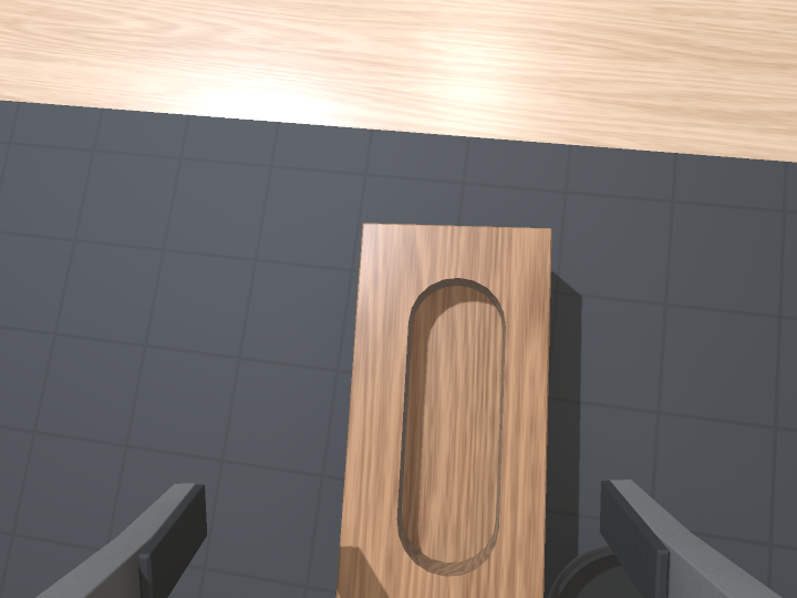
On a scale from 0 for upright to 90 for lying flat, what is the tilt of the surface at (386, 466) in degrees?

90

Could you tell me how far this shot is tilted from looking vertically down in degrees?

11

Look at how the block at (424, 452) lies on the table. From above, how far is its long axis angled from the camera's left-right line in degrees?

87

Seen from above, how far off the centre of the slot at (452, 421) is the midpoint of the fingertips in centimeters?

2

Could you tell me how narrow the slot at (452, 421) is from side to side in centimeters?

3

